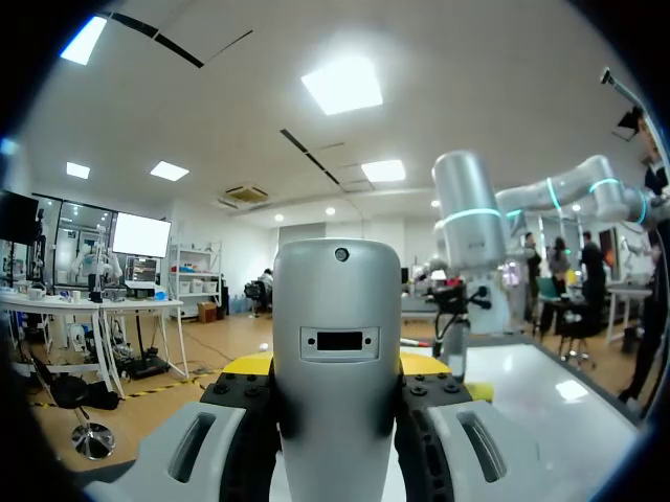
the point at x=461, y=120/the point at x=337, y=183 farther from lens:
The point at x=337, y=183.
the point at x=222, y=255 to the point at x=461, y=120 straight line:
17 feet.
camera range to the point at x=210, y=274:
14 feet.
